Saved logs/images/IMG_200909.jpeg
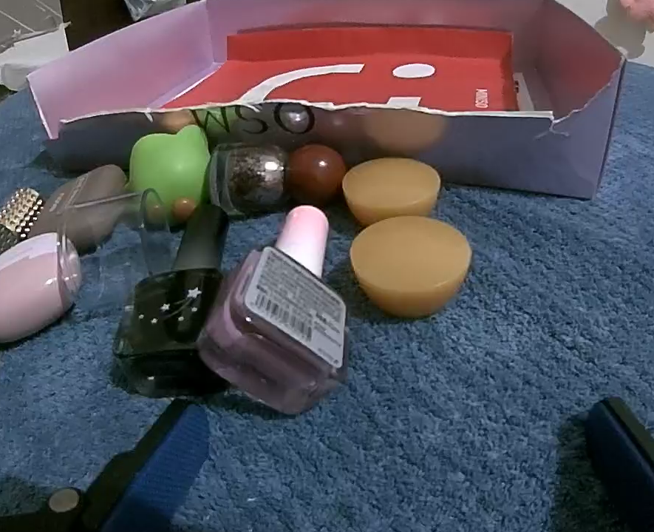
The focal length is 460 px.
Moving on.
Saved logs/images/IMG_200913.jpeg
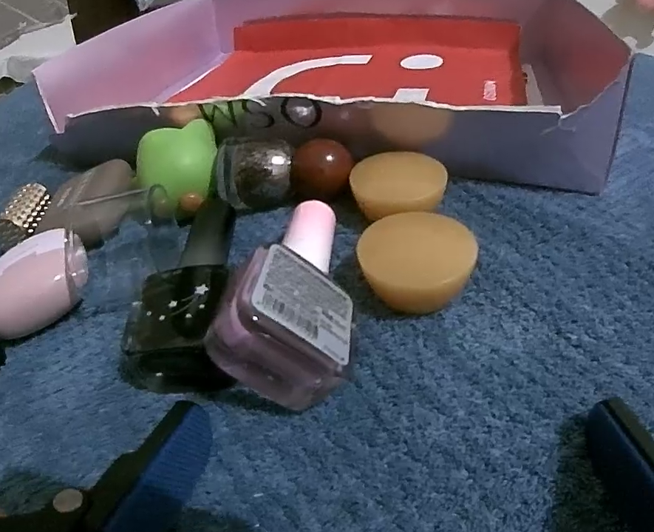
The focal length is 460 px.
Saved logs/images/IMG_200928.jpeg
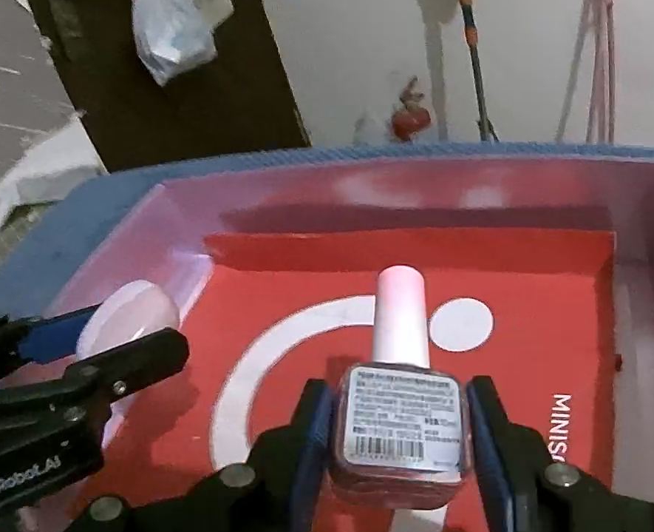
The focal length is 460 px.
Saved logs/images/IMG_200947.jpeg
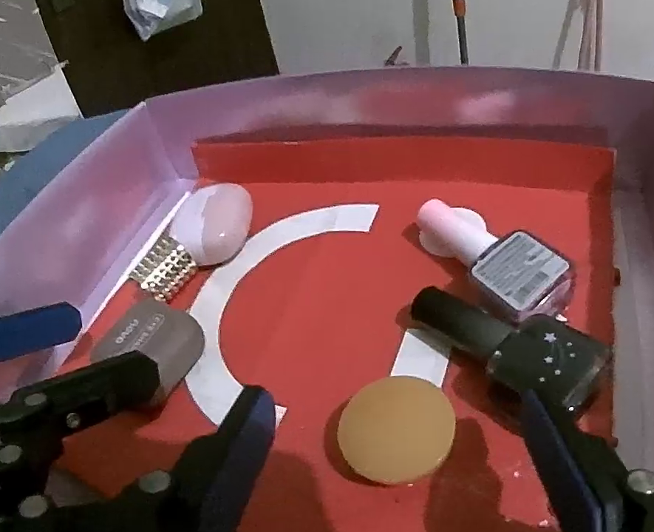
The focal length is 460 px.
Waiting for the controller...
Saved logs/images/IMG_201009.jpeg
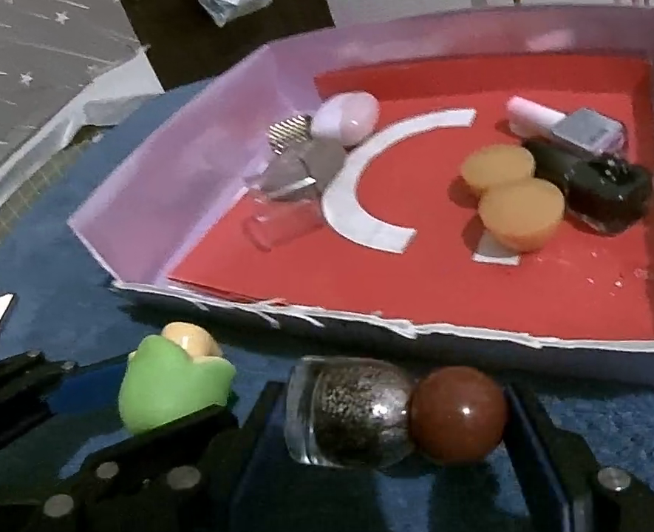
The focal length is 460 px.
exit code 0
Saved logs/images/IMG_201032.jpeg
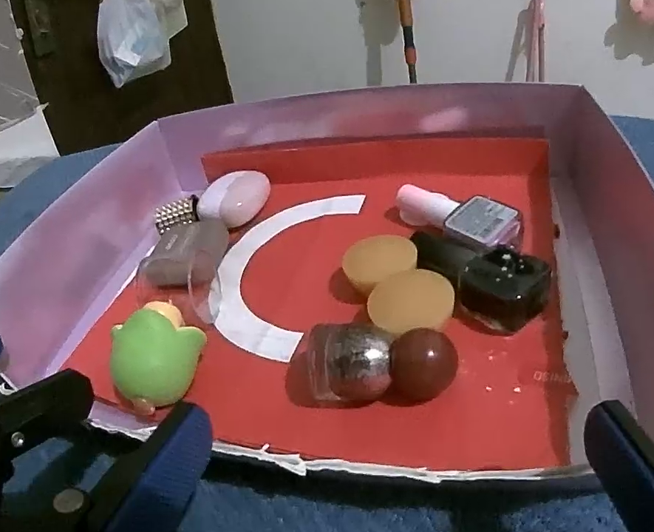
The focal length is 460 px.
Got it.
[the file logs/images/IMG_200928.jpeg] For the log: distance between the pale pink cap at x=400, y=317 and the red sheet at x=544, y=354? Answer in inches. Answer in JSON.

{"result_in": 3.9}

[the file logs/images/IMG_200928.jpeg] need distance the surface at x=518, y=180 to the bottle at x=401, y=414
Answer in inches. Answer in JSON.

{"result_in": 5.8}

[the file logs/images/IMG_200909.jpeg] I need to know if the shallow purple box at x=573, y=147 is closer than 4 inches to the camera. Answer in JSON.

{"result": false}

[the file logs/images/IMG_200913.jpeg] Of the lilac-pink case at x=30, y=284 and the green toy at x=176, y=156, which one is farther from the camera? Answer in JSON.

{"result": "green toy"}

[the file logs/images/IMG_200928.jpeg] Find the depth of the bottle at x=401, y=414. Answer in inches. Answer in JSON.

{"result_in": 4.1}

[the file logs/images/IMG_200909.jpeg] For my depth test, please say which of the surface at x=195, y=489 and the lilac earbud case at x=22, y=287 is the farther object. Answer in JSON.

{"result": "lilac earbud case at x=22, y=287"}

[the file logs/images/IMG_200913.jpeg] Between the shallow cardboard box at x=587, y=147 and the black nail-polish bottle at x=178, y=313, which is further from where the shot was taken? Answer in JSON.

{"result": "shallow cardboard box"}

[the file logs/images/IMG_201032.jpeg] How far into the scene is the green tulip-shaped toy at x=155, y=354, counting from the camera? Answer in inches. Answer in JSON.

{"result_in": 7.2}

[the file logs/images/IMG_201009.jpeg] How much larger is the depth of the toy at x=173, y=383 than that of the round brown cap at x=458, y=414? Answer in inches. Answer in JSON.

{"result_in": 1.7}

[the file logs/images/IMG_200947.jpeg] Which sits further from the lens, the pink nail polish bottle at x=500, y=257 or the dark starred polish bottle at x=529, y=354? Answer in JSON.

{"result": "pink nail polish bottle"}

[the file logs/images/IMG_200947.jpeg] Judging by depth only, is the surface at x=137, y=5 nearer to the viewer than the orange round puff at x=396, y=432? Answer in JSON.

{"result": false}

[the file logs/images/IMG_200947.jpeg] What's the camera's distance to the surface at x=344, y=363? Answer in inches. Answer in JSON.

{"result_in": 7.1}

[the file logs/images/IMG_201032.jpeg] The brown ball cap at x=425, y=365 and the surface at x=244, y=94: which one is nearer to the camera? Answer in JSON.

{"result": "brown ball cap at x=425, y=365"}

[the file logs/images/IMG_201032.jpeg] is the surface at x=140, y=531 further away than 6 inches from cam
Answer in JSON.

{"result": false}

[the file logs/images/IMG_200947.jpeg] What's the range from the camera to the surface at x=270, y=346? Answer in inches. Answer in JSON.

{"result_in": 7.7}

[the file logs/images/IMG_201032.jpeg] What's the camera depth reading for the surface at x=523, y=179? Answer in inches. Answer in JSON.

{"result_in": 10.5}

